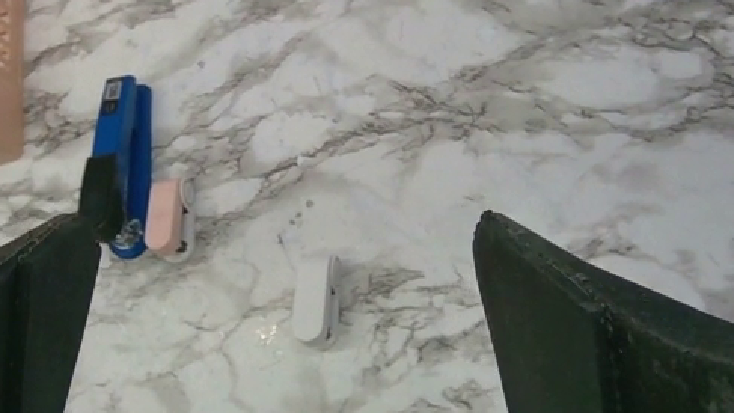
Question: Please say distance from gripper finger tip until the white clip at (317, 312). Measure in m. Answer in JSON.
Answer: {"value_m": 0.308}

